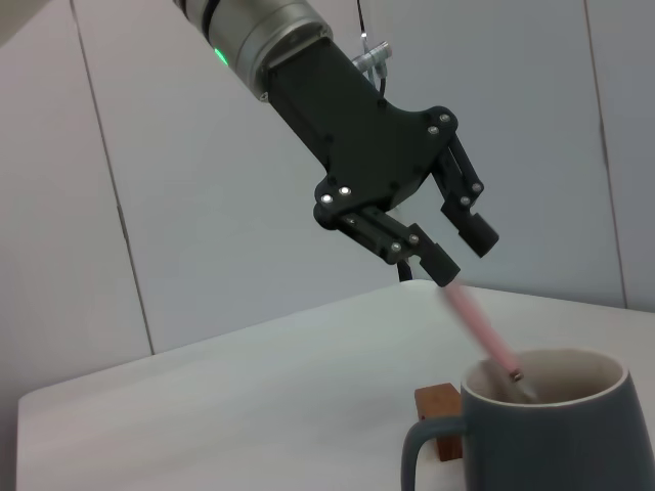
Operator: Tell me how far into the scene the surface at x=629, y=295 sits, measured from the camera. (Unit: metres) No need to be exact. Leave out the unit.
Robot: 0.67
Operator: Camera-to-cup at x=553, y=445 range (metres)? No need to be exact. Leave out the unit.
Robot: 0.26
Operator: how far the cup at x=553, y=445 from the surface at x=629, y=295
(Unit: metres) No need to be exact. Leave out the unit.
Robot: 0.47
